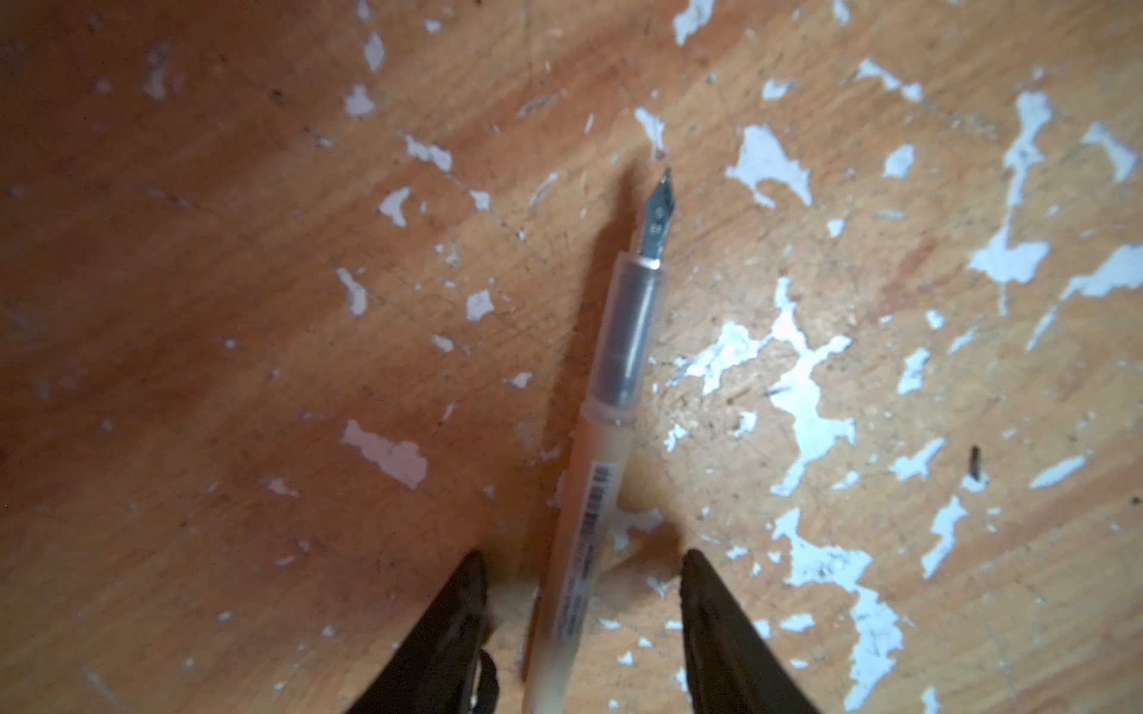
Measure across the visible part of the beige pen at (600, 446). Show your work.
Actual size ≈ 1.2 cm
Edge pixels: (574, 440), (629, 454)
Size in pixels = √((629 − 574)² + (454 − 440)²) = 57 px
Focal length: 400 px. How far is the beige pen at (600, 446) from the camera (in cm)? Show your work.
Depth = focal length × actual size ÷ size in pixels = 400 × 1.2 ÷ 57 = 8.4 cm
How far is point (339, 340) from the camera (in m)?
0.08
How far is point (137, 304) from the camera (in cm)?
7.6
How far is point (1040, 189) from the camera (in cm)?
8.5
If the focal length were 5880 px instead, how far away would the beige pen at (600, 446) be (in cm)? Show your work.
Depth = focal length × actual size ÷ size in pixels = 5880 × 1.2 ÷ 57 = 123.8 cm
